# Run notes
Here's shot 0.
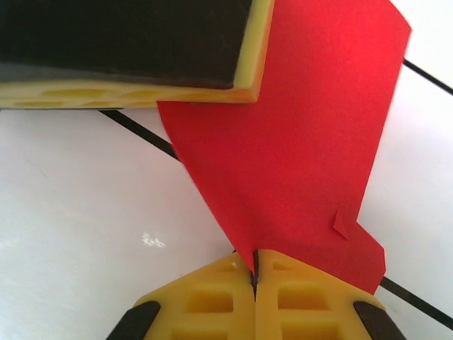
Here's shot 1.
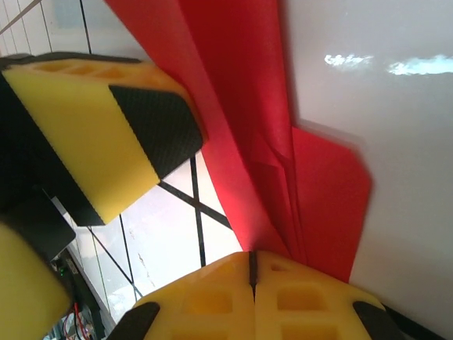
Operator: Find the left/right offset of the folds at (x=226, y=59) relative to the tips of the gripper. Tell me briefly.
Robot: 0.8cm to the left, roughly.
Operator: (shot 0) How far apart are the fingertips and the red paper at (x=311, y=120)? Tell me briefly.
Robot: Distance is 6.2cm.
